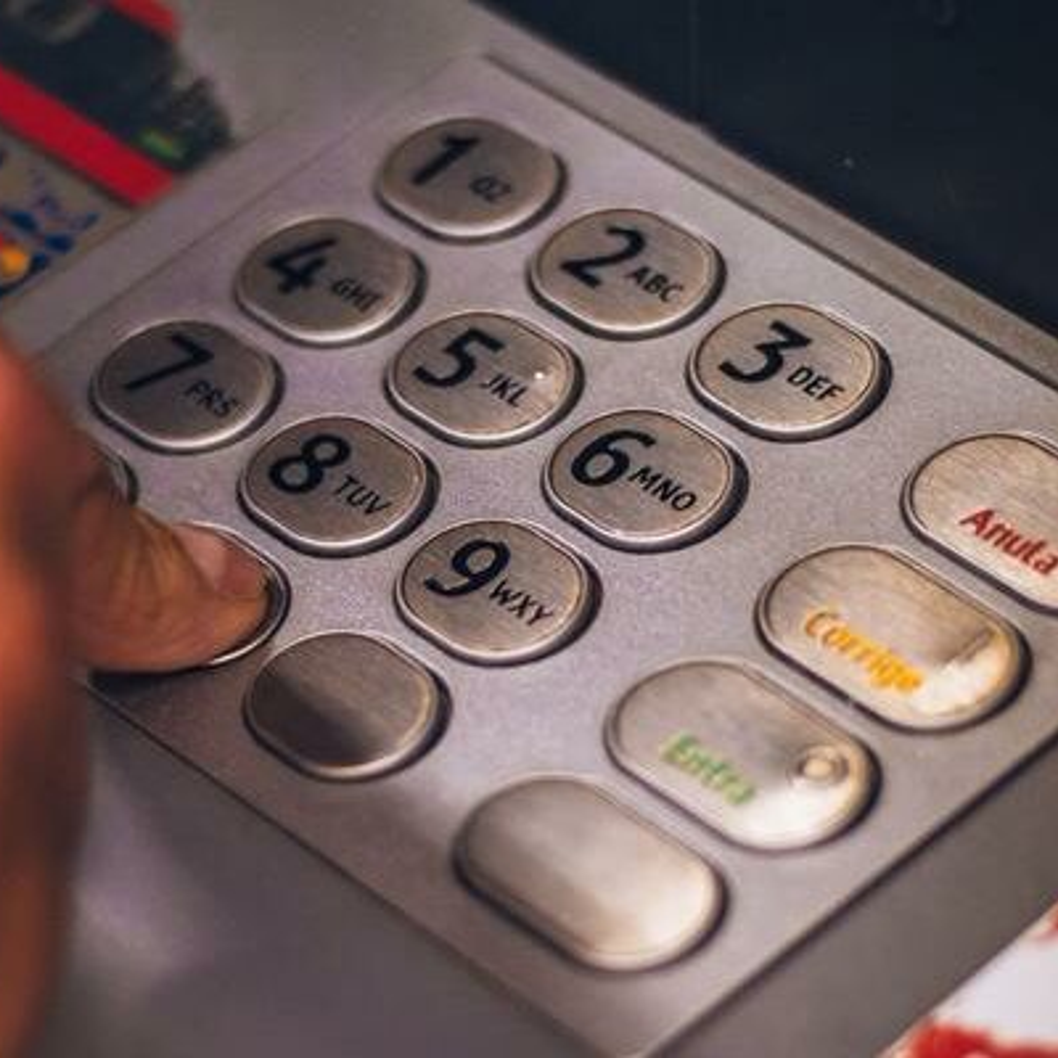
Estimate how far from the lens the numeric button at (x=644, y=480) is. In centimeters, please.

Around 37.7 centimeters.

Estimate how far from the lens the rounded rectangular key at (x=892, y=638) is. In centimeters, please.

Around 36.2 centimeters.

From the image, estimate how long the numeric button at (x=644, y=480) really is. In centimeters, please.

Around 1.6 centimeters.

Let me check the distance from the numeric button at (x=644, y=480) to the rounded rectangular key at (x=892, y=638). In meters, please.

Around 0.027 meters.

